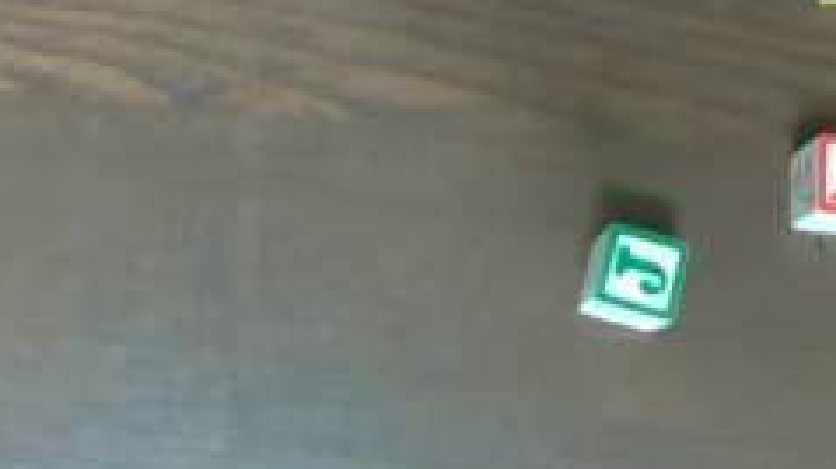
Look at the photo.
### If the image were rotated 180 degrees, which side would the green cube seen at [641, 260] be on, right or left?
A: left
B: right
A

### In a vertically flipped version of this photo, is the green cube seen at [641, 260] on the right or left?
A: left
B: right
B

